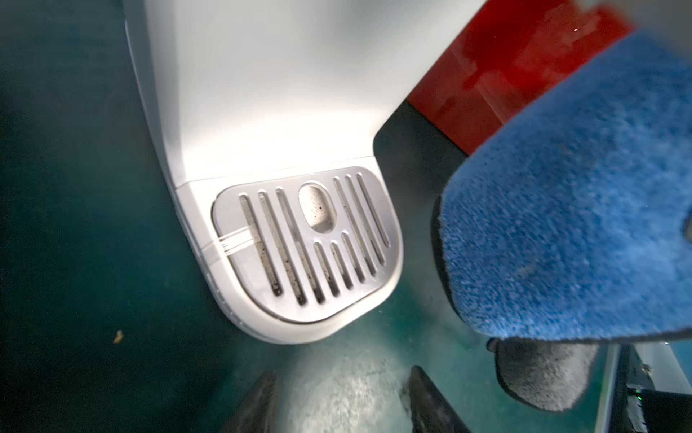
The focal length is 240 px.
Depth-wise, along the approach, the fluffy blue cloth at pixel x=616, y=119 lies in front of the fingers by 0.011 meters.
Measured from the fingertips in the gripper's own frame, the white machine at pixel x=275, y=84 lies 0.025 meters to the left, 0.090 meters up and 0.038 meters forward.
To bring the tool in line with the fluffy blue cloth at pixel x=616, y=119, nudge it right.
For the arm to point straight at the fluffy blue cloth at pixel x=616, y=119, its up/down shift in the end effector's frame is 0.081 meters up.
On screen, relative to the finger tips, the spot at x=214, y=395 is lower.
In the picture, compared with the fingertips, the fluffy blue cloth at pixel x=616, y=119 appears higher.
